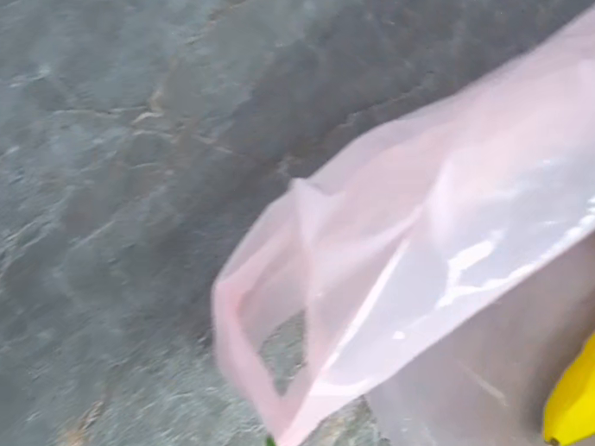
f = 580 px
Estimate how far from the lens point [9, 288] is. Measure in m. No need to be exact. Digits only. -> 0.25
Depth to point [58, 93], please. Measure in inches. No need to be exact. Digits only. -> 11
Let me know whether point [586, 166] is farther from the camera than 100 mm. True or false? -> true
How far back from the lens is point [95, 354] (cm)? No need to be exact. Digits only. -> 25
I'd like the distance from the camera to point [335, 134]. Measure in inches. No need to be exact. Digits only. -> 12
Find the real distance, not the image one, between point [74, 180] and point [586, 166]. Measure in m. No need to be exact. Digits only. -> 0.21
